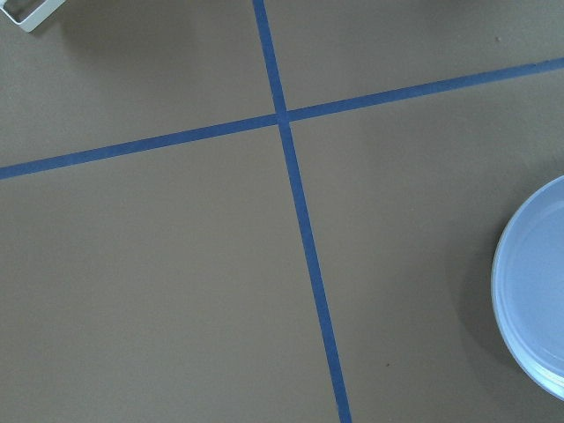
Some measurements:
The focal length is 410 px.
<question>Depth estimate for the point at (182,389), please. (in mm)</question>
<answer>348 millimeters</answer>
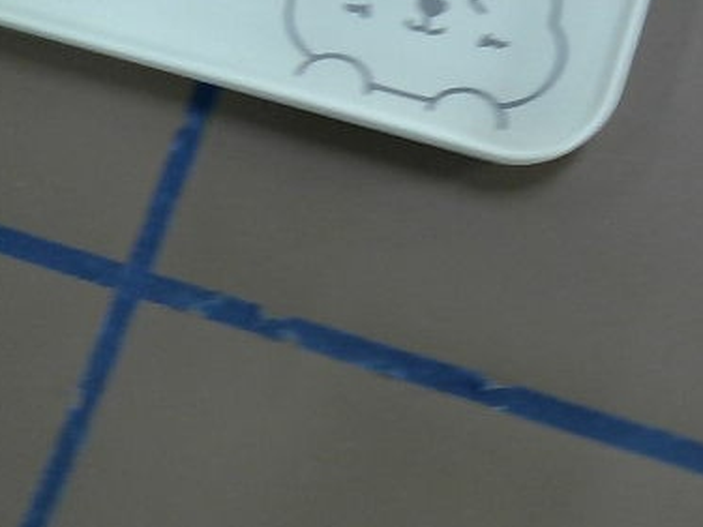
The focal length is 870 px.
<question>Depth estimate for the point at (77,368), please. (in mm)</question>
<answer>309 millimeters</answer>
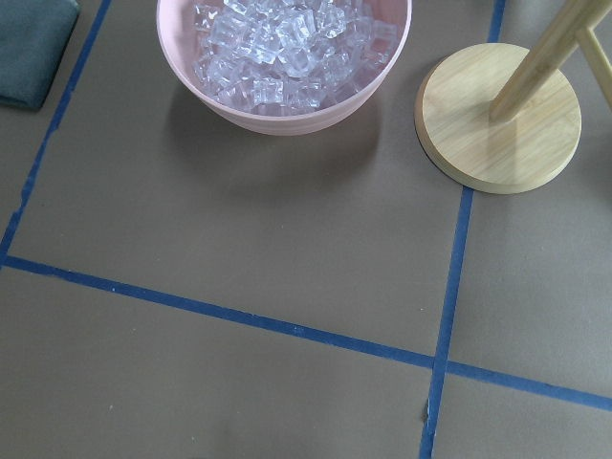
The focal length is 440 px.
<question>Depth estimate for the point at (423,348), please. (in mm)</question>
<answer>368 millimeters</answer>
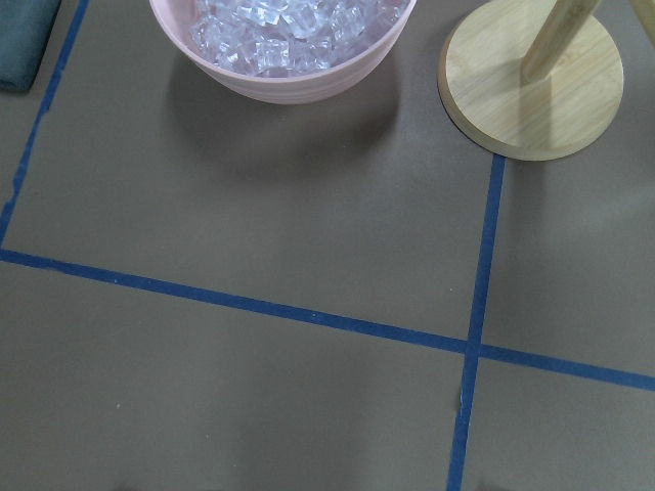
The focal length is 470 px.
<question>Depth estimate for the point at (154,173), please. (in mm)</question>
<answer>404 millimeters</answer>
